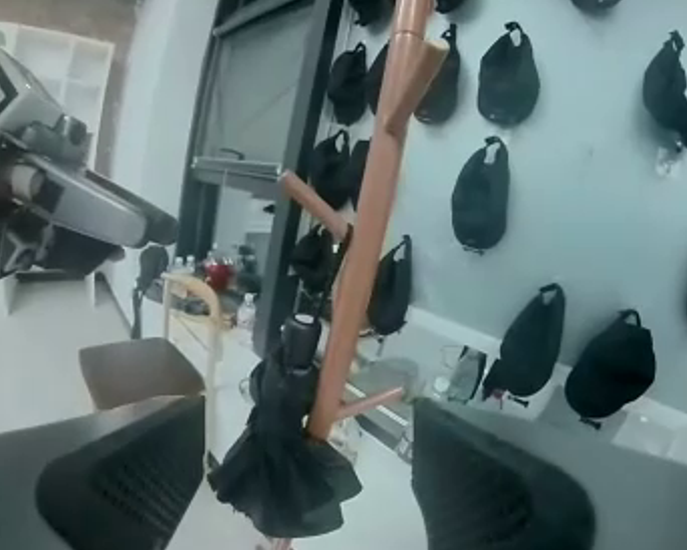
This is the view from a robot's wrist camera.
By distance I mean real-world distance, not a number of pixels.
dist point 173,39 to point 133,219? 178.2 cm.
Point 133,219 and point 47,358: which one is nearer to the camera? Point 133,219.
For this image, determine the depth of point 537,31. 57.3 cm.
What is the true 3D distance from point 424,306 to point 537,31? 79.3 cm.
